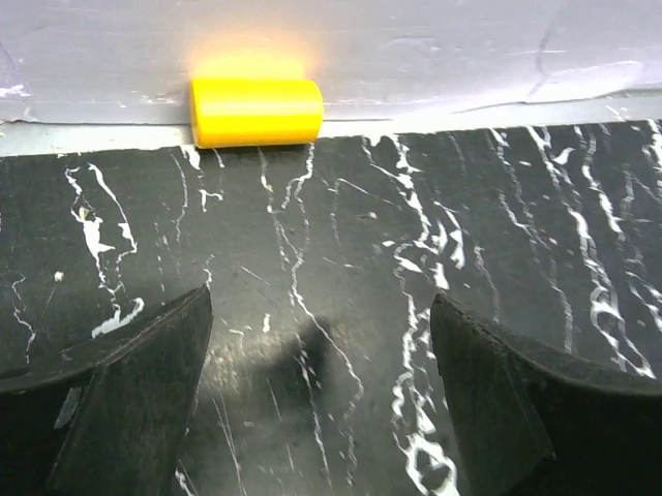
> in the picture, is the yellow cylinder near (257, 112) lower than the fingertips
no
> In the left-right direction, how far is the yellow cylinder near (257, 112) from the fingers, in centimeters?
left 2.9
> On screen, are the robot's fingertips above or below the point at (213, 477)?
above
